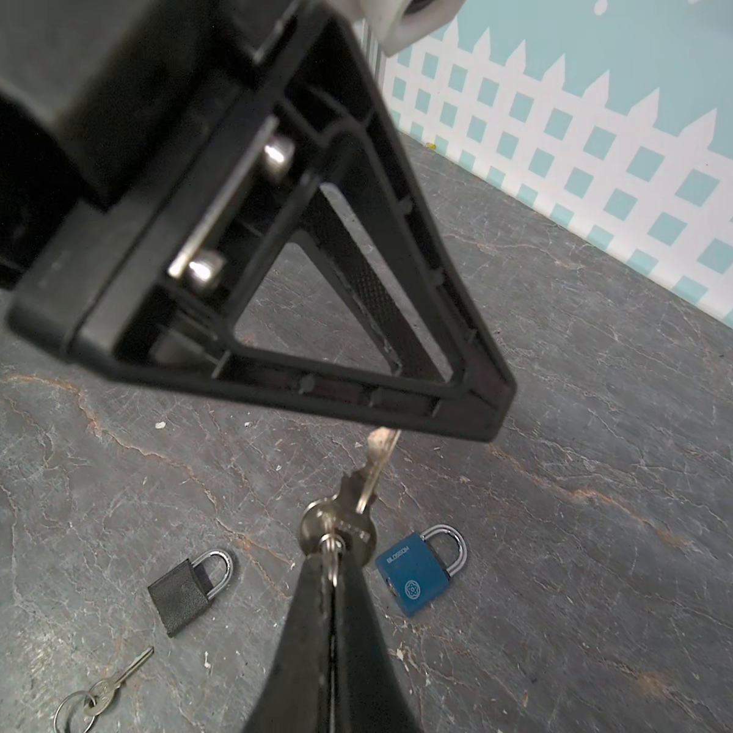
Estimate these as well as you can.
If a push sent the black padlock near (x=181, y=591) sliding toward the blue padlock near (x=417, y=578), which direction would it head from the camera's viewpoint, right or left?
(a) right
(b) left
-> (a) right
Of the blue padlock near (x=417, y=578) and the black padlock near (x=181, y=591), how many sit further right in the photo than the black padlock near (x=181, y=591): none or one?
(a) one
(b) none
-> (a) one
